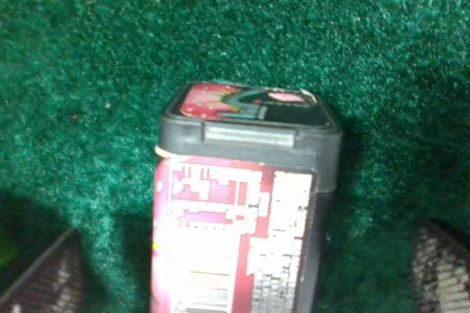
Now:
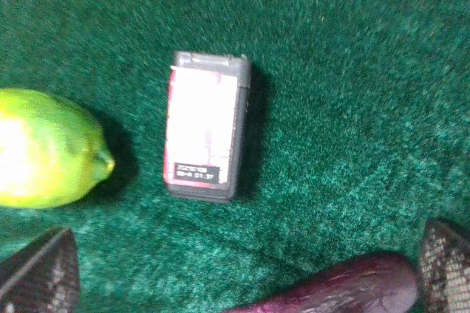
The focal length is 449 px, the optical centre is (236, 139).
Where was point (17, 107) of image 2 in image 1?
out of view
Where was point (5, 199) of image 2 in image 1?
out of view
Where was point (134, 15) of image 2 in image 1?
[77, 9]
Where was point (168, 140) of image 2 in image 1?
[154, 294]
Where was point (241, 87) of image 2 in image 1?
[319, 194]
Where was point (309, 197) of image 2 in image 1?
out of view
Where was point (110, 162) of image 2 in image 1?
out of view
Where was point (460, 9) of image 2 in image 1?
out of view
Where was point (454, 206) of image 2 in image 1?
out of view
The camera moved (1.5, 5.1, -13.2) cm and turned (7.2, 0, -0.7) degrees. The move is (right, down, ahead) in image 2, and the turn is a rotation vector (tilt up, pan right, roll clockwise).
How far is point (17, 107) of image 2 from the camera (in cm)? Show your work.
Match in image 1: out of view, so can't triangulate
Estimated depth ≈ 21.6 cm
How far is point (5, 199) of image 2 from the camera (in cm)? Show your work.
Match in image 1: out of view, so can't triangulate
Estimated depth ≈ 22.2 cm
